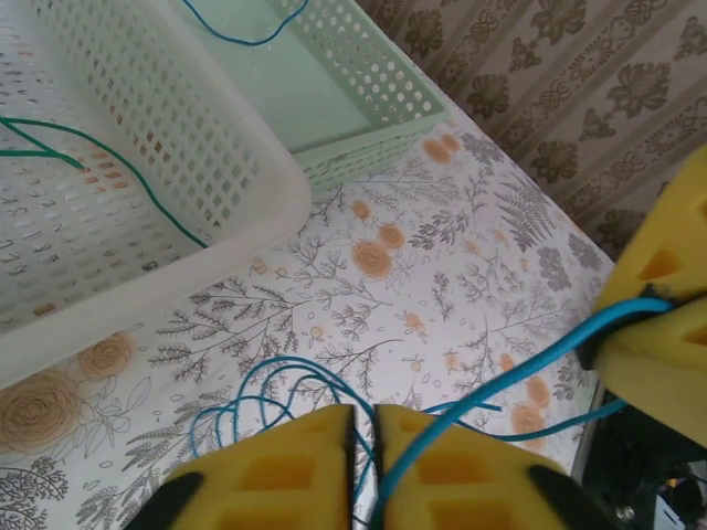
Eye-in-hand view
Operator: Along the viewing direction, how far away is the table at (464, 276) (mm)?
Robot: Its depth is about 439 mm.
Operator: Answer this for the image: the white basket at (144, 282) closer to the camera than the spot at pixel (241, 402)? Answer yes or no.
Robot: yes
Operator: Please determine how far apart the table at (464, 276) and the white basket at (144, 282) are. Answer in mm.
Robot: They're about 327 mm apart.
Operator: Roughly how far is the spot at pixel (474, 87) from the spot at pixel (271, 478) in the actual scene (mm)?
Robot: About 689 mm.
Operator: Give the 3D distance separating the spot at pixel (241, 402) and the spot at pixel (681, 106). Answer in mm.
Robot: Best guess: 605 mm.
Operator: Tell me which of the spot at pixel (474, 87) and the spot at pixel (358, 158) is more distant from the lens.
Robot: I think the spot at pixel (474, 87).
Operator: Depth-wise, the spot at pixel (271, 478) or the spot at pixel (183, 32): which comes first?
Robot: The spot at pixel (271, 478).
